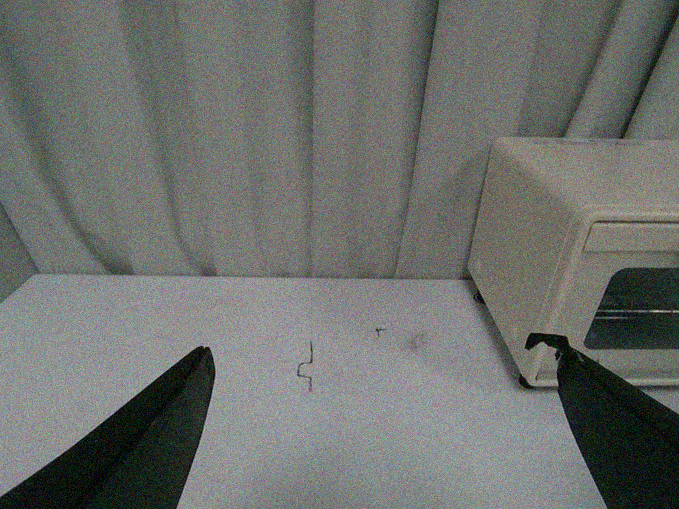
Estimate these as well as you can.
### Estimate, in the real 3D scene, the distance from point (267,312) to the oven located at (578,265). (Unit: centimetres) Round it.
Approximately 34 centimetres

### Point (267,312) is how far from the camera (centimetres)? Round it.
Approximately 52 centimetres

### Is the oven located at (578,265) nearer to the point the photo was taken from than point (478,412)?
Yep

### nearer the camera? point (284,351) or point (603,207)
Point (603,207)

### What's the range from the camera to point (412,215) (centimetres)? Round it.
Approximately 52 centimetres

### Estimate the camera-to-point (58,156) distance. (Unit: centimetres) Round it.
Approximately 49 centimetres

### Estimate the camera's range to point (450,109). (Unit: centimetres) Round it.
Approximately 45 centimetres

